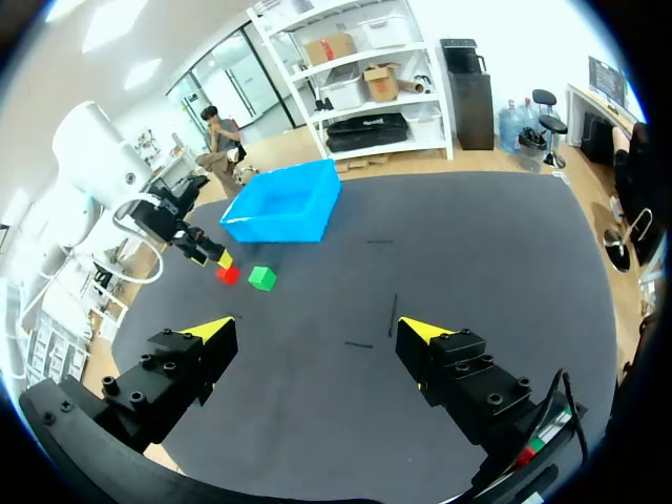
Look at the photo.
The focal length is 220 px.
1. Depth to the spot at (386, 108), please.
1.703 m
2. Any idea how far the spot at (244, 112) is from the spot at (187, 198)?
4.084 m
3. Compute the depth of the spot at (244, 112) in camera coordinates.
3.392 m
